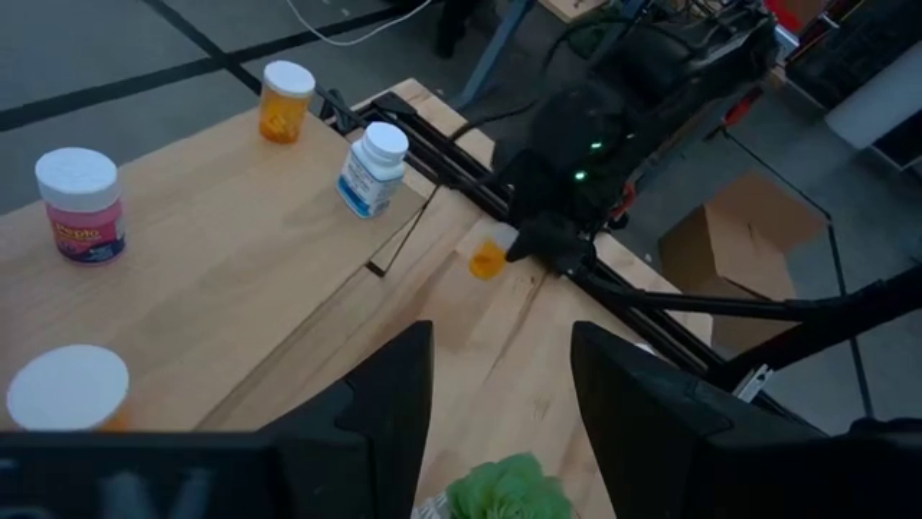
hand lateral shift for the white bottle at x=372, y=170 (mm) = left by 93
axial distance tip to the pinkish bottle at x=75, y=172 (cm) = 17.9
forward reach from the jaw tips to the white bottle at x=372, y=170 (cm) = 32.3
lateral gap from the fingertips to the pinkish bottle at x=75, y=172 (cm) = left by 24.2
